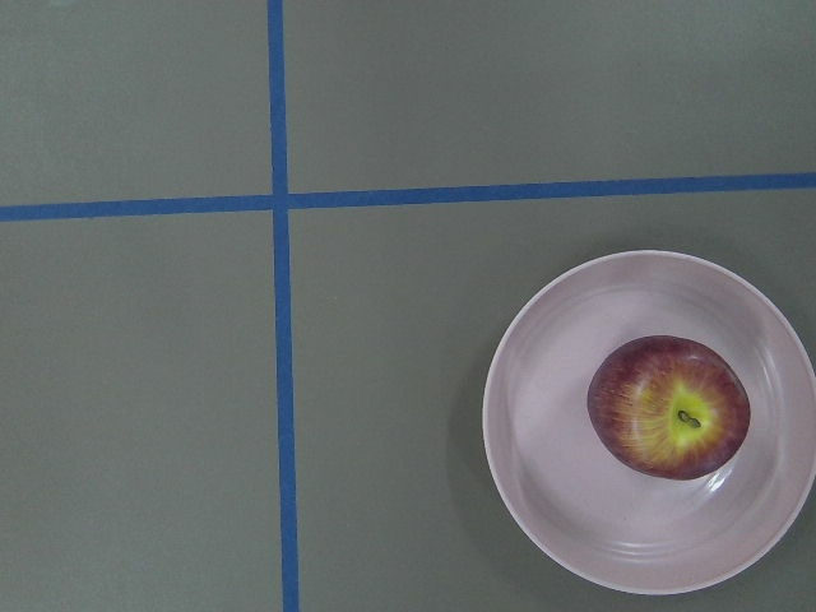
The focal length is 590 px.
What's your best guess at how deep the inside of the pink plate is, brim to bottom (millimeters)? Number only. 21
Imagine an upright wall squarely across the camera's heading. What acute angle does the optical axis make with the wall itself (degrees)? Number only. 4
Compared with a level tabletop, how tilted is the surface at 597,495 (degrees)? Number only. 1
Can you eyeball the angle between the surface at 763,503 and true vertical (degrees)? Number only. 56
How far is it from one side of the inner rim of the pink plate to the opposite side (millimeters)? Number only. 193
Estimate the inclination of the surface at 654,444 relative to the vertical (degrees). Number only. 80
